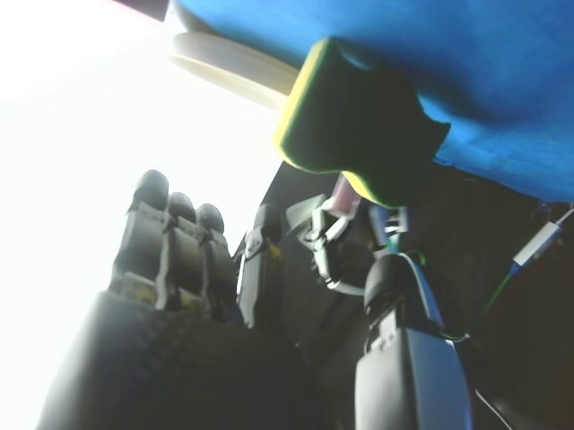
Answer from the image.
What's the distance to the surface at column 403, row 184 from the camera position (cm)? 19.4
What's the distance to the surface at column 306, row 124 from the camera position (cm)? 16.0
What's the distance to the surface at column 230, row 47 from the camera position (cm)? 21.3
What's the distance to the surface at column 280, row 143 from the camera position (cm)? 16.4
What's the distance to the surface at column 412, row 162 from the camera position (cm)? 18.8
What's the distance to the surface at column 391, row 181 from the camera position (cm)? 19.0
